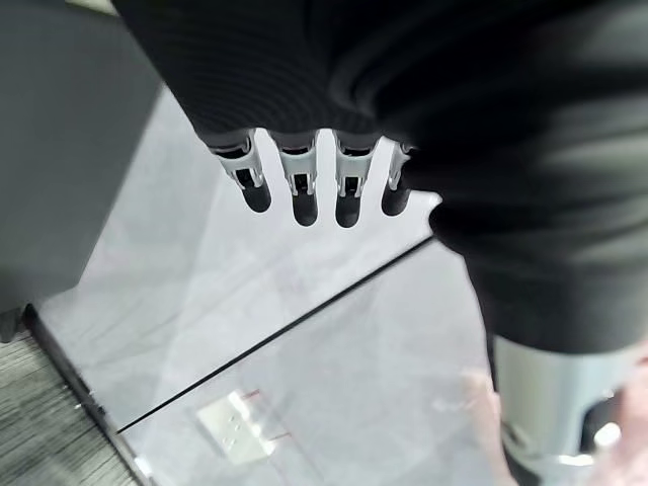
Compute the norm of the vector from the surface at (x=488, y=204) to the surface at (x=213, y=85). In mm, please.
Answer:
68 mm
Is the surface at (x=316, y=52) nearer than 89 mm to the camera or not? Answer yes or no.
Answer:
yes
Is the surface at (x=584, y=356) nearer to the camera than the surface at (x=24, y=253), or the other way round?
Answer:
the surface at (x=584, y=356)
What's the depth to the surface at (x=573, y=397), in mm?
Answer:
75 mm
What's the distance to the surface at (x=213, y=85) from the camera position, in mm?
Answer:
76 mm
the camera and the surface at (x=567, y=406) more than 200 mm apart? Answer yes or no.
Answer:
no
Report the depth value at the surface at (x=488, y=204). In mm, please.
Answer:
61 mm
